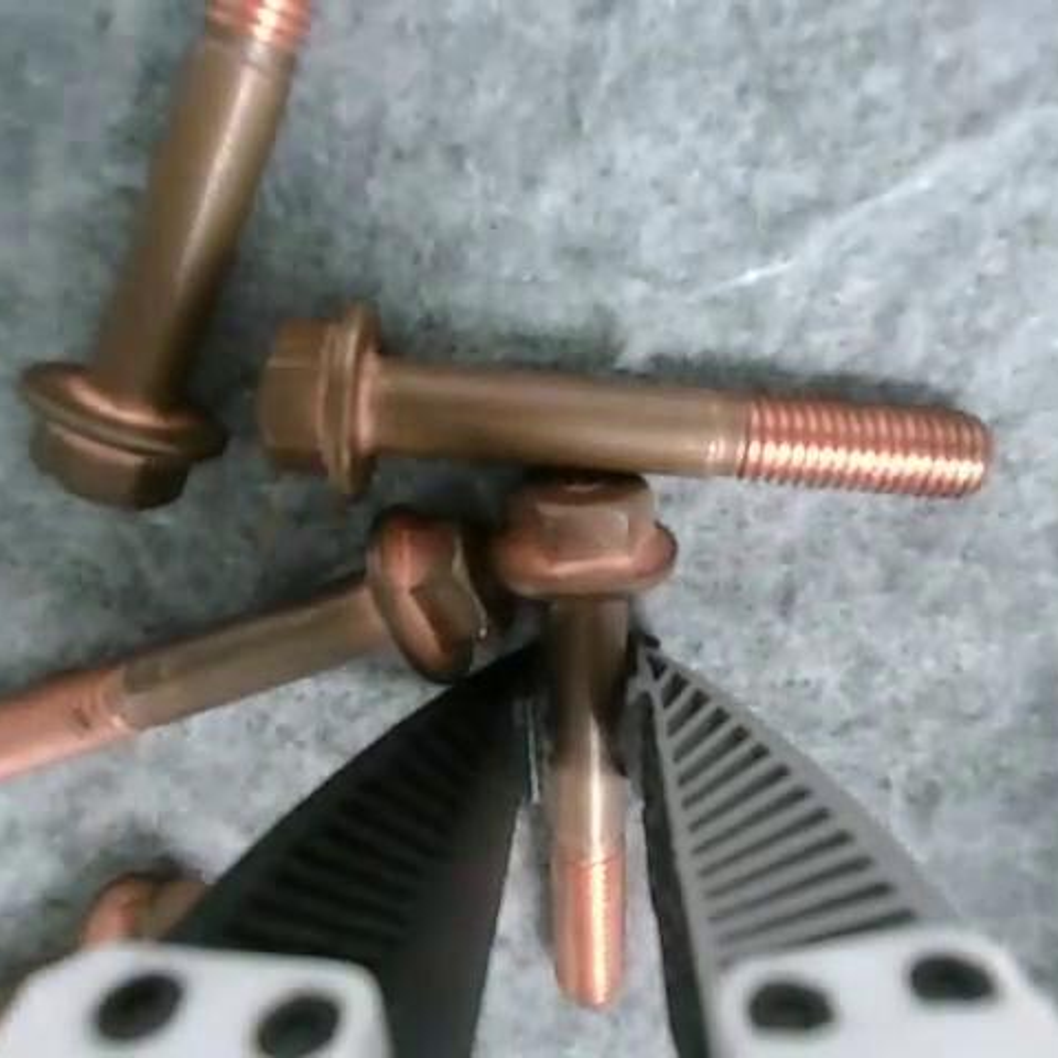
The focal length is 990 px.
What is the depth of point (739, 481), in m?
0.113
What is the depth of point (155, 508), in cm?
10.5
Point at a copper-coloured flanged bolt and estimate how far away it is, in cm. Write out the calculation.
Location: (340, 402)
Opposite edges: (258, 397), (847, 404)
Size in pixels = √((847 − 258)² + (404 − 397)²) = 589 px
True size ≈ 5.8 cm
Depth = focal length × true size / size in pixels = 990 × 5.8 / 589 = 9.7 cm
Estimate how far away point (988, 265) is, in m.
0.104
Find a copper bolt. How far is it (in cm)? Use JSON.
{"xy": [419, 600], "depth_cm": 10.6}
